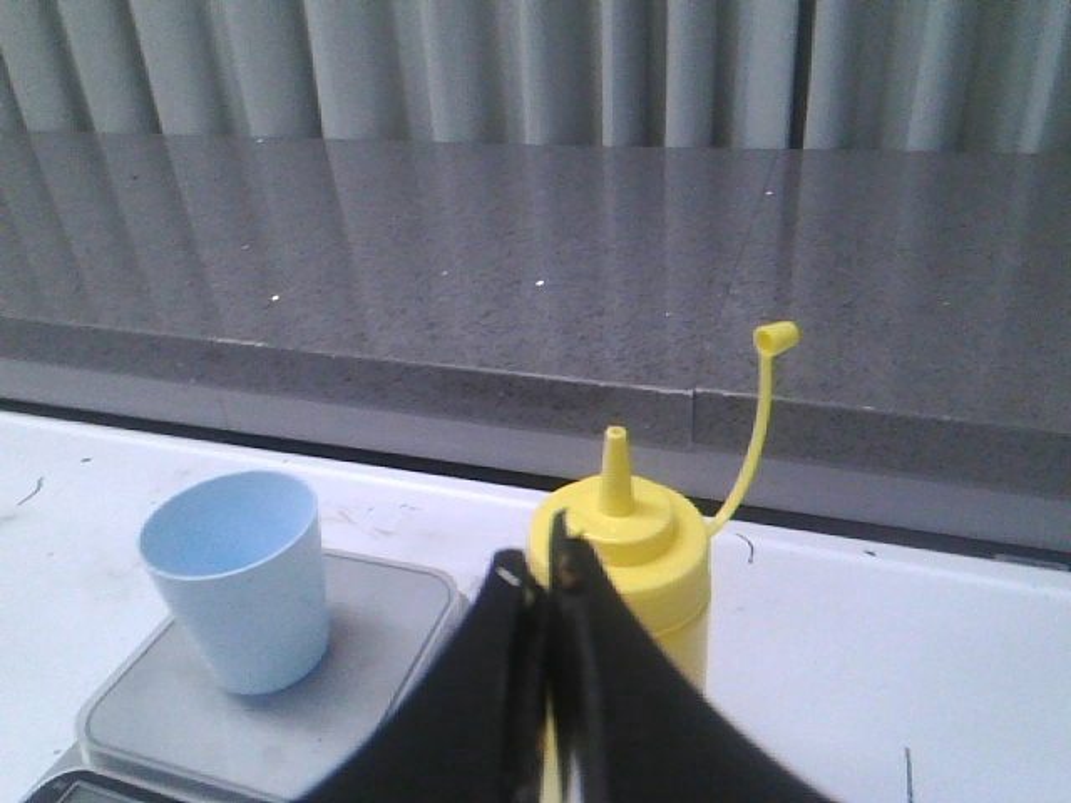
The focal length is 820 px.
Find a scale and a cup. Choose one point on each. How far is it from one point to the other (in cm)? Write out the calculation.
Scale: at (161, 735), depth ≈ 36.6 cm
Cup: at (243, 519), depth ≈ 38.6 cm
Gap in the image plane ≈ 9.6 cm
Depth gap = 38.6 − 36.6 = 2.0 cm
Total distance = √(gap in the image plane² + depth gap²) = √(9.6² + 2.0²) = 9.8 cm
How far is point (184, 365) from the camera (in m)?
0.621
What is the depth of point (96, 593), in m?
0.508
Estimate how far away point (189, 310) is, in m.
0.649
